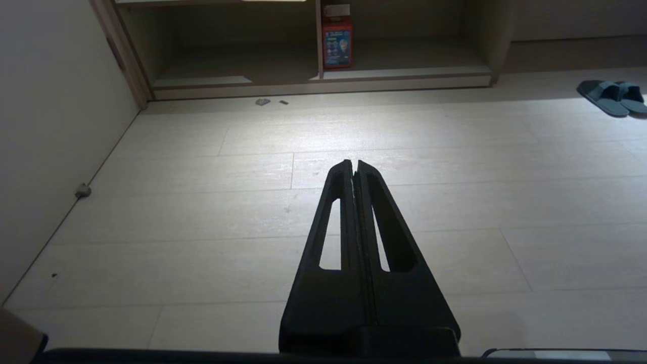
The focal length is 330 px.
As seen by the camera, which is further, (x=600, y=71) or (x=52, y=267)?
(x=600, y=71)

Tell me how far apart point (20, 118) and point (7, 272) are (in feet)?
1.366

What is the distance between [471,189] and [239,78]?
3.694 feet

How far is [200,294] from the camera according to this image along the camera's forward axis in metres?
0.817

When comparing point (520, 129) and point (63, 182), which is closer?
point (63, 182)

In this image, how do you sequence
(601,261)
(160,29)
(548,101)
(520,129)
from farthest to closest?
(160,29), (548,101), (520,129), (601,261)

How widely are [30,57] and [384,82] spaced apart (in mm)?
1270

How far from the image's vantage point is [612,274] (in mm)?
816

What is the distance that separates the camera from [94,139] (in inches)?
46.42

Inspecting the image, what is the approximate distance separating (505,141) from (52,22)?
62.47 inches

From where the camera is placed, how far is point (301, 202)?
1.032 meters

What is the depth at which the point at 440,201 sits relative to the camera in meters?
1.018

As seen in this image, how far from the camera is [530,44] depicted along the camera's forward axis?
1.864 metres

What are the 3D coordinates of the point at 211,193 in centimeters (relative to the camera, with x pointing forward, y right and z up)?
(107.3, -37.6, -3.1)

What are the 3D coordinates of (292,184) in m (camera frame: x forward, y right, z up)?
(1.092, -0.109, -0.001)

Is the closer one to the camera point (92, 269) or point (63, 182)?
point (92, 269)

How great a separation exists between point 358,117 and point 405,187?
1.475 ft

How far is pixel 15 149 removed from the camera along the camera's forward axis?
2.886ft

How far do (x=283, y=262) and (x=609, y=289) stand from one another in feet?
2.647

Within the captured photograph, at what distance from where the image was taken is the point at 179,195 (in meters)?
1.076

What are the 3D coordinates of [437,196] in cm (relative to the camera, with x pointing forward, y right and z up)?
(103.3, 35.3, -3.9)

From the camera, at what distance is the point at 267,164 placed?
117.7 cm

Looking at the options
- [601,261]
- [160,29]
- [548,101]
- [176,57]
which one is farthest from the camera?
[176,57]
